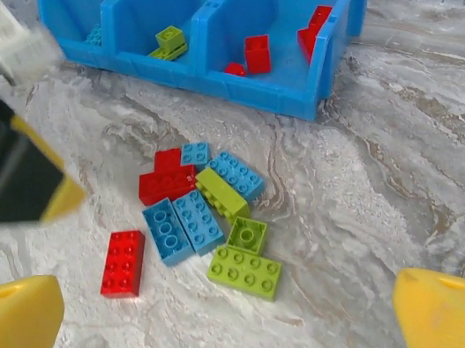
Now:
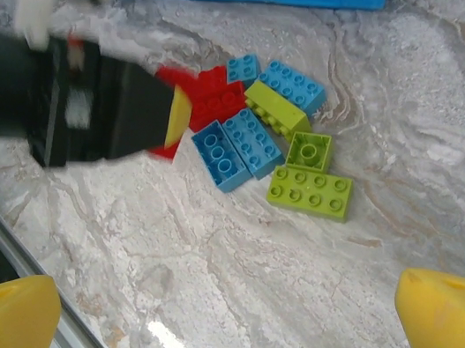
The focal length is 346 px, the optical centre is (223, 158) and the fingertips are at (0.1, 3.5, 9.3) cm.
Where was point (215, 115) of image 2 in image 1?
[167, 193]
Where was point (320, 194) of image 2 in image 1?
[254, 275]
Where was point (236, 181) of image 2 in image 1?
[180, 257]
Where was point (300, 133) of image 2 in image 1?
[241, 218]
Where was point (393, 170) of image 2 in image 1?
[315, 257]
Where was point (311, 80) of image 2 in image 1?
[253, 172]
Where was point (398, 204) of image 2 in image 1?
[317, 288]
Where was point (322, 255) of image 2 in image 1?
[252, 332]
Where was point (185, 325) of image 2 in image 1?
out of view
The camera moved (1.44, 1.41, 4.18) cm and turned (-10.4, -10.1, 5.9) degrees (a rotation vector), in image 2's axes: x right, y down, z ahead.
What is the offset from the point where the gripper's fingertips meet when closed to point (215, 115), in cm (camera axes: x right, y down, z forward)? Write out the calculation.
Same point in image 1: (167, 193)
Lens distortion: small
Corrected for the turn = (167, 193) rotated by (10.4, 10.1, -5.9) degrees = (229, 132)
Parallax in y = 132 − 115 = 17 px
Pixels from centre = 132 − 158 = -26 px
Depth = (focal length × move down − pixels from centre × move ahead) / parallax = (346 × 1.41 − (-26) × 4.18) / 17 = (487.86 − (-108.68)) / 17 = 596.54 / 17 = 35.1 cm
Right of the camera = (x − centre x) × depth / focal length = (215 − 223) × 35.1 / 346 = -0.8 cm
Down from the camera = (y − centre y) × depth / focal length = (115 − 158) × 35.1 / 346 = -4.4 cm
From the fingertips = (right, down, depth) − fingertips = (-0.8, -4.4, 35.1) − (0.1, 3.5, 9.3) = (-0.9, -7.9, 25.8) cm
Would the fingertips close on that exact spot? no
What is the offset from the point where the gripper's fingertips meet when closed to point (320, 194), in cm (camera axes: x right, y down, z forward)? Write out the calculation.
Same point in image 1: (254, 275)
Lens distortion: small, but the parallax is too slight for a reliable depth
Depth by eye ≈ 27.0 cm
Right of the camera = (x − centre x) × depth / focal length = (320 − 223) × 27.0 / 346 = 7.6 cm
Down from the camera = (y − centre y) × depth / focal length = (194 − 158) × 27.0 / 346 = 2.8 cm
From the fingertips = (right, down, depth) − fingertips = (7.6, 2.8, 27.0) − (0.1, 3.5, 9.3) = (7.5, -0.7, 17.7) cm
Would the fingertips close on that exact spot? no
